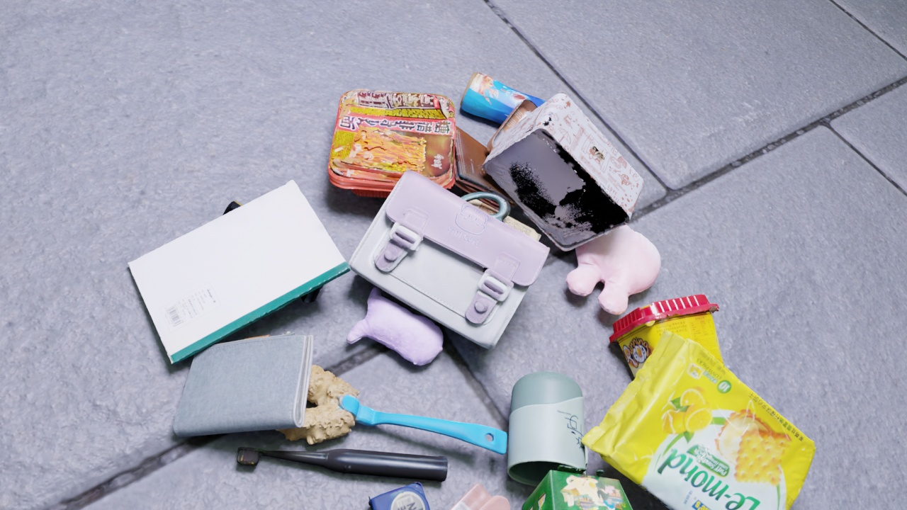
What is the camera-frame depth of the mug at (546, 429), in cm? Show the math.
Edge pixels: (536, 372), (536, 485)
Physical span parallel to the image plane ≈ 12.6 cm
Span in pixels = 485 - 372 = 113 px
Focal length ≈ 650 px
Depth = focal length × physical span / span in pixels = 650 × 12.6 / 113 = 72.5 cm
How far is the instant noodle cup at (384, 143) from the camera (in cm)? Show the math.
Edge pixels: (330, 148), (455, 148)
Physical span parallel to the image plane ≈ 17.0 cm
Span in pixels = 455 - 330 = 125 px
Depth = focal length × physical span / span in pixels = 650 × 17.0 / 125 = 88.4 cm
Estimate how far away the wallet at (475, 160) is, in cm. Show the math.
Edge pixels: (457, 127), (514, 205)
Physical span parallel to the image plane ≈ 13.6 cm
Span in pixels = √((514 - 457)² + (205 - 127)²) = 97 px
Depth = focal length × physical span / span in pixels = 650 × 13.6 / 97 = 91.1 cm
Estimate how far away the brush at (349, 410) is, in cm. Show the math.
Edge pixels: (309, 383), (506, 453)
Physical span parallel to the image plane ≈ 22.1 cm
Span in pixels = √((506 - 309)² + (453 - 383)²) = 209 px
Depth = focal length × physical span / span in pixels = 650 × 22.1 / 209 = 68.7 cm
